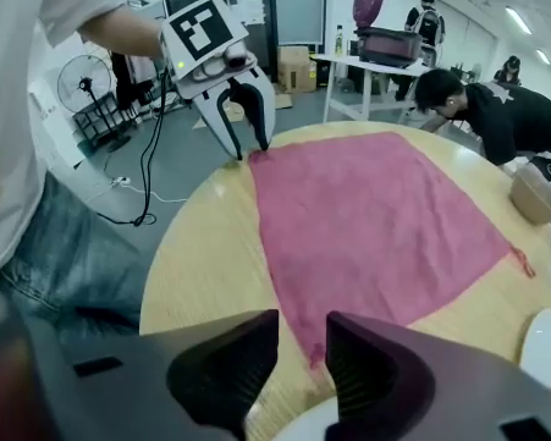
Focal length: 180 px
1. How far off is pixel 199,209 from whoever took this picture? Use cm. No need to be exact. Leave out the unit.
22
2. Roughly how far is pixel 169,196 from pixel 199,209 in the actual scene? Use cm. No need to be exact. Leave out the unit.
141
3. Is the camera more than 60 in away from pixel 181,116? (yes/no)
yes
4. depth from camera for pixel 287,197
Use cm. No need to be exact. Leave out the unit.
21
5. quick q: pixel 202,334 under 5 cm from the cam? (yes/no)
no
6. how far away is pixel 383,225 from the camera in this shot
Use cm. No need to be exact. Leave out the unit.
17
